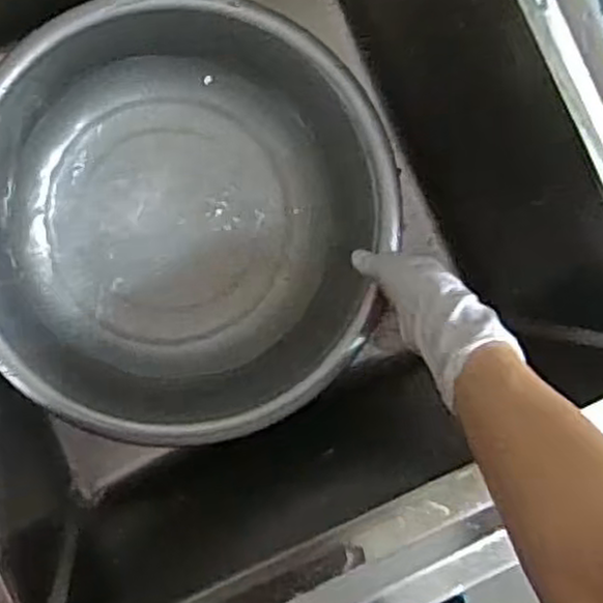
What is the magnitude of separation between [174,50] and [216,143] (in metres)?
0.097

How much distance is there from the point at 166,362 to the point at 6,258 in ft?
0.581

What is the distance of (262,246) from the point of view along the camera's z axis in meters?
0.733

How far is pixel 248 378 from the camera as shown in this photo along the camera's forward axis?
718 mm

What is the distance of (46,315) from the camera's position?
0.666m

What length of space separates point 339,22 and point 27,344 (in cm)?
43.2

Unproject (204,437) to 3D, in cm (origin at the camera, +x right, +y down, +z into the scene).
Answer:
(-8.6, 11.4, 65.2)

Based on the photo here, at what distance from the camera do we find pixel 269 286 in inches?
28.66

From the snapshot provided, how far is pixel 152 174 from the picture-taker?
0.693 meters

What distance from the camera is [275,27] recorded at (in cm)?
61.7

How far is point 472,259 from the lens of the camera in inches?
28.66

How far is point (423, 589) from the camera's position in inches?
19.84

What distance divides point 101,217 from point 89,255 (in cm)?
3.8

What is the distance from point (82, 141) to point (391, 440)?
391 mm

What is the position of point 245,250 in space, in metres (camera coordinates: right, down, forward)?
(-0.057, -0.051, 0.720)

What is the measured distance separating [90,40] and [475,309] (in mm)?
414

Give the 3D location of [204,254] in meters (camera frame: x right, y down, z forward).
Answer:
(-0.094, -0.046, 0.708)

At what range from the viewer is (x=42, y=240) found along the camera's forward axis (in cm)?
67.0
